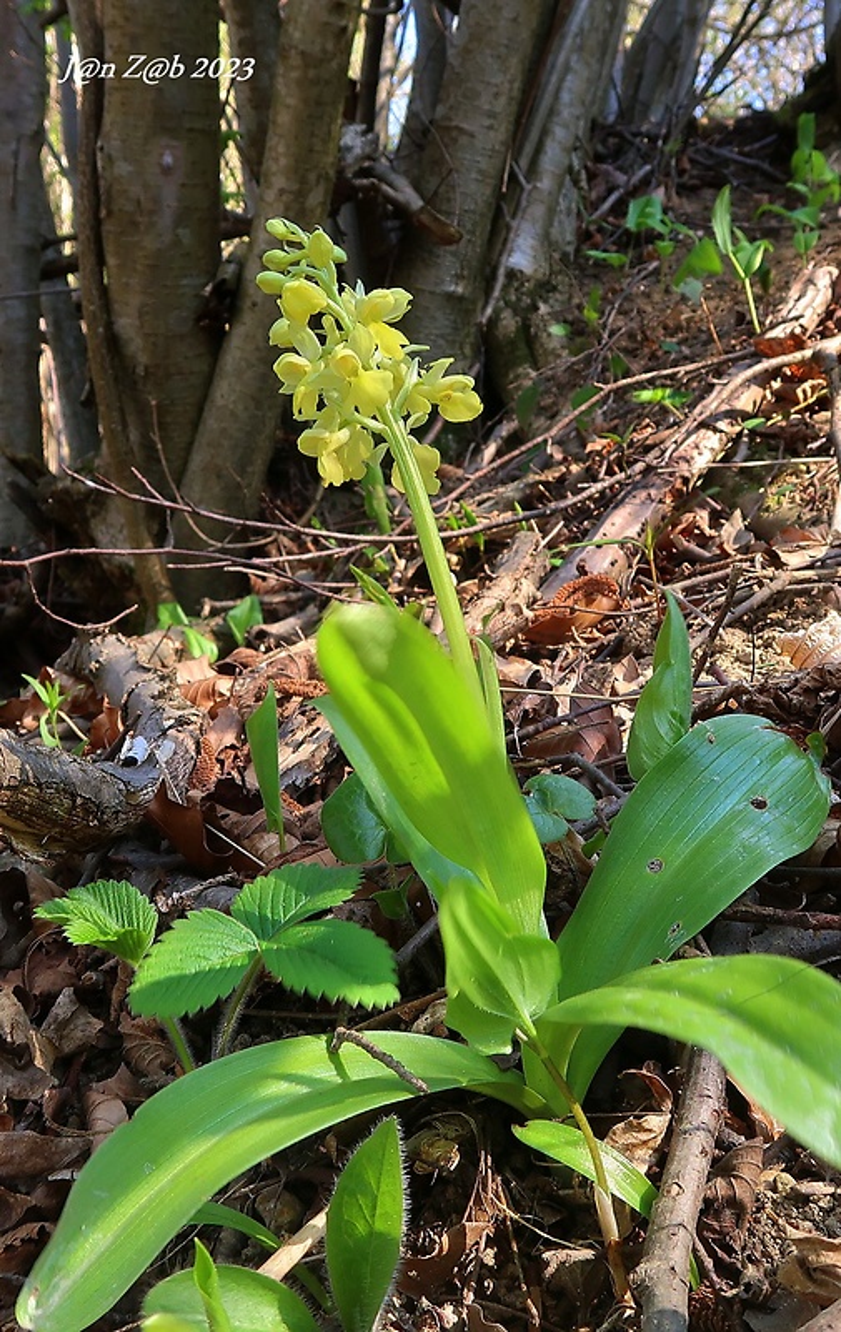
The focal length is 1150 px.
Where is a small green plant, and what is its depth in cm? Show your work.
Pixel: (233, 944)
Endpoints: (37, 911), (390, 951)
Apparent size = √((390 − 37)² + (951 − 911)²) = 355 px
Real size ≈ 9.6 cm
Distance from the camera = focal length × real size / apparent size = 1150 × 9.6 / 355 = 31.1 cm
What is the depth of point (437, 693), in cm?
25.9
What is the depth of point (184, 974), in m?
0.30
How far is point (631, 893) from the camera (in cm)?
33.2
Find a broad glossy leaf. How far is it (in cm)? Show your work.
Pixel: (688, 854)
Endpoints: (555, 1054), (781, 735)
Apparent size = √((781 − 555)² + (1054 − 735)²) = 391 px
Real size ≈ 11.5 cm
Distance from the camera = focal length × real size / apparent size = 1150 × 11.5 / 391 = 33.8 cm
